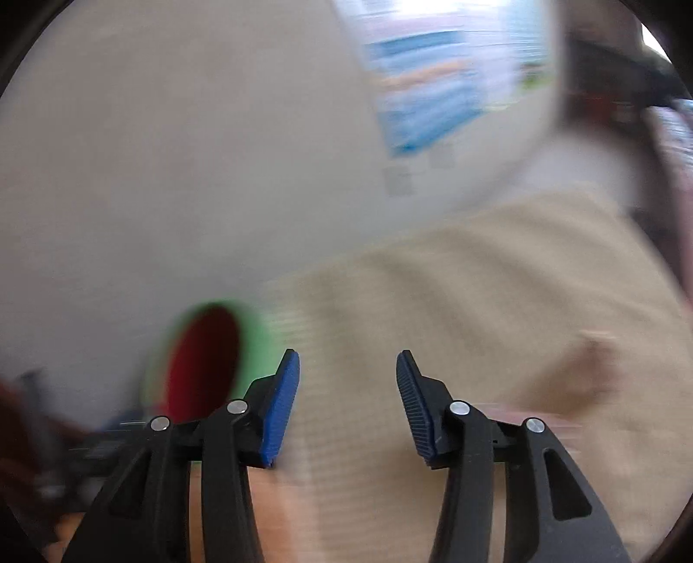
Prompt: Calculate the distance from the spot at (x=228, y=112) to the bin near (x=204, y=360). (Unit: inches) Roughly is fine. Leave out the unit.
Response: 16

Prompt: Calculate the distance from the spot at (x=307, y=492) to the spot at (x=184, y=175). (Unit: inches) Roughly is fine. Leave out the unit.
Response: 18

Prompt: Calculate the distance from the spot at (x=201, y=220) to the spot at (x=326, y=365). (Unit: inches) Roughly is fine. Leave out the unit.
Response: 13

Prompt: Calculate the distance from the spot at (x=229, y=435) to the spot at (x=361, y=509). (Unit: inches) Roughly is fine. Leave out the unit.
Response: 7

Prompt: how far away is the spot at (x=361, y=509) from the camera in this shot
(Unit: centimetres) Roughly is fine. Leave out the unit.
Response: 17

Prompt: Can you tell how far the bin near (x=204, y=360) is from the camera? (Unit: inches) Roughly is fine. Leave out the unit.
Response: 16

